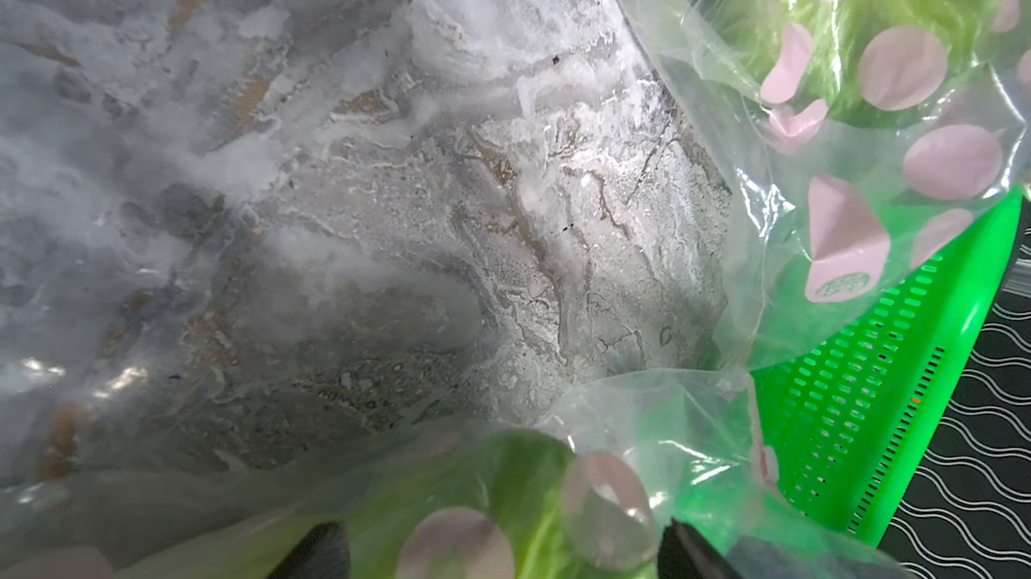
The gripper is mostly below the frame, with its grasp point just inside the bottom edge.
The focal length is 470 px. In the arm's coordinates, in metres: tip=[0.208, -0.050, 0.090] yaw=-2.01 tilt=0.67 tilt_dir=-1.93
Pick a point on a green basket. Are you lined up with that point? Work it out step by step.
Green basket: at (852, 405)
Spot straight below the gripper: (354, 370)
Offset right in the image ≈ 0.269 m
Offset up in the image ≈ -0.093 m
Image right, in the arm's axes = (cos(yaw), sin(yaw)) = (cos(-2.01), sin(-2.01)) = (-0.425, -0.905)
Image up, in the arm's axes = (-sin(yaw), cos(yaw)) = (0.905, -0.425)
Move = offset right · image right + offset up · image up = 0.269 · (-0.425, -0.905) + (-0.093) · (0.905, -0.425) = (-0.198, -0.204) m
New position = tip + move = (0.208, -0.050) + (-0.198, -0.204) = (0.010, -0.254) m
Distance to move = √((-0.198)² + (-0.204)²) = 0.284 m
Lined up (within 0.02 m)? 0.284 ≥ 0.02, so no
